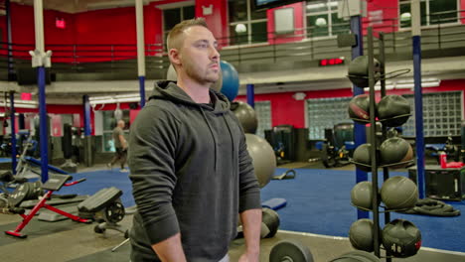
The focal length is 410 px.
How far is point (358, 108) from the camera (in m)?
3.17
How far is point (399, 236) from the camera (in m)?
2.93
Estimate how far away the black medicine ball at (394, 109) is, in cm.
302.5
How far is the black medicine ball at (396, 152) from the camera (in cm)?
303.9
